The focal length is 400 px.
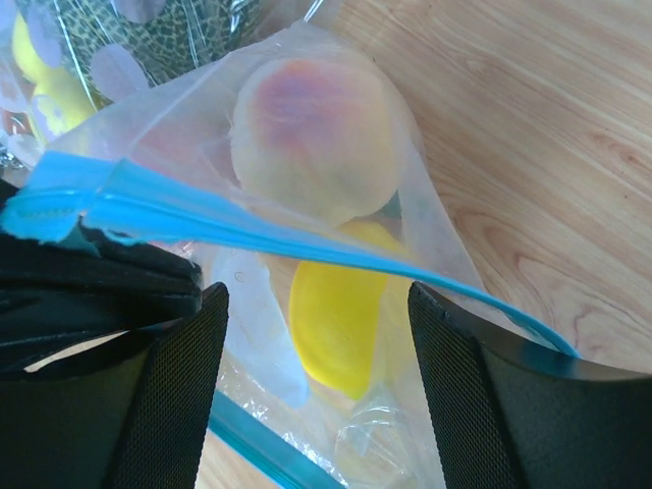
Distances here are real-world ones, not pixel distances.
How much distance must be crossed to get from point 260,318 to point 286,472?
10.5cm

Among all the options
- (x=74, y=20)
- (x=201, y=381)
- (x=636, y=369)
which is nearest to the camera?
(x=201, y=381)

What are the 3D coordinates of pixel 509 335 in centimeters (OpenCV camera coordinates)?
(4.6, 2.3, 9.6)

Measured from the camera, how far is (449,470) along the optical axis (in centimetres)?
10.7

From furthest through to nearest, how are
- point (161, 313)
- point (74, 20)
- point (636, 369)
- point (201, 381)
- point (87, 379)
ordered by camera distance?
point (636, 369), point (74, 20), point (201, 381), point (161, 313), point (87, 379)

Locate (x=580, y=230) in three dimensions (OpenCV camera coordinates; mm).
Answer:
(128, -6, 193)

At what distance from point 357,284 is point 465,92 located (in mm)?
123

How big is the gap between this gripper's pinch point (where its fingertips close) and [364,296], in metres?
0.032

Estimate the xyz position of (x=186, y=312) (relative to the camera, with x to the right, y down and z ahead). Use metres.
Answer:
(-0.033, 0.017, 0.097)

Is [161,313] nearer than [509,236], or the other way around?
[161,313]

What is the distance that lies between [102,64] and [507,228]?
0.686ft

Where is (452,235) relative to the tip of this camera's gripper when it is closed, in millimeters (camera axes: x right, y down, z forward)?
(73, -24, 66)

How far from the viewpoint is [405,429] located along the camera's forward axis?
224 mm

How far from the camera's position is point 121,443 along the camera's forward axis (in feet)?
0.238

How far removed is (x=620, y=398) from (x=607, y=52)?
0.206 metres

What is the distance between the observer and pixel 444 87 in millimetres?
216

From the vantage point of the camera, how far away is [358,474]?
23.9 cm

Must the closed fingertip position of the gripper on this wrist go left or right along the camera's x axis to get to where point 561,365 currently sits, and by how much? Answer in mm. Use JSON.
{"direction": "right", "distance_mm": 47}

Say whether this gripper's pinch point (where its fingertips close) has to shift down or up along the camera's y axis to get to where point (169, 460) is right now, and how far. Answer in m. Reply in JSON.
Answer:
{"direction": "down", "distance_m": 0.033}

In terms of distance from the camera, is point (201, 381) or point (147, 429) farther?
point (201, 381)

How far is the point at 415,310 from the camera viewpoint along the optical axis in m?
0.145

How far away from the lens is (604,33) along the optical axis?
0.187m

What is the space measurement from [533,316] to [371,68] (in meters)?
0.158

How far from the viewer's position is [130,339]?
9.3cm

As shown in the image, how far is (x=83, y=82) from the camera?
6.90 inches

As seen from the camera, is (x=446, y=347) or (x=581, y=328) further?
(x=581, y=328)

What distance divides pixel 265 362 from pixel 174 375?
0.161 m
